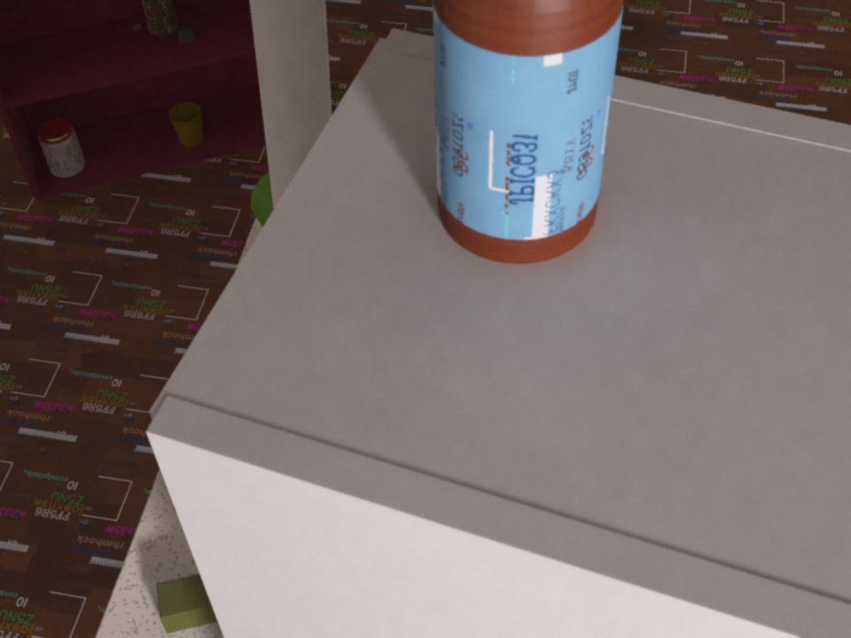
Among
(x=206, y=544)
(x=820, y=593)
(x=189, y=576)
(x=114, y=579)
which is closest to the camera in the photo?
(x=820, y=593)

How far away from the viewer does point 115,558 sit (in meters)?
2.083

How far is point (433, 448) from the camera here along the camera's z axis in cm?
43.2

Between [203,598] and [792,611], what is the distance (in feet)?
2.208

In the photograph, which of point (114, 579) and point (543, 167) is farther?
point (114, 579)

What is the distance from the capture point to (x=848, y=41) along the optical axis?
293.4cm

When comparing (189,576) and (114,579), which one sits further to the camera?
(114,579)

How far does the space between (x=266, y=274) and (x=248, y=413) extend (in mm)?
70

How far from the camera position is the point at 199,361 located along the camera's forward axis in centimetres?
46.0

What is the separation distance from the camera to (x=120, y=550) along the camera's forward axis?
209.3 centimetres

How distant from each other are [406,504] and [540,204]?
13.0 cm

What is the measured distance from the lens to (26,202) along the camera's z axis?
2647mm

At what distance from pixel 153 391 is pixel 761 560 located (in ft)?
6.619

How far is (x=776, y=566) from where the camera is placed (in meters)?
0.399

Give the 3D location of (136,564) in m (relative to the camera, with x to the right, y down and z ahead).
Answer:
(-0.252, 0.214, 1.027)

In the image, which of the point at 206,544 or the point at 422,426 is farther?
the point at 206,544

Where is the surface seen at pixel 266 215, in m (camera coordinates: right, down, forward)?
(-0.146, -0.095, 1.082)

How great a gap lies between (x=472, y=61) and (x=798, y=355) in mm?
170

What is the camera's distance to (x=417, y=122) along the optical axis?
544mm

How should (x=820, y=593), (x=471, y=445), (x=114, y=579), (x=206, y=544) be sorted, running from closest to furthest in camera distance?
(x=820, y=593), (x=471, y=445), (x=206, y=544), (x=114, y=579)

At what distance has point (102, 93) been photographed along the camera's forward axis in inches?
107.93

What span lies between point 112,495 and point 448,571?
6.028ft

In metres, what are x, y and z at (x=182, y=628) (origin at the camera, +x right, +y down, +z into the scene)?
(-0.204, 0.259, 0.984)
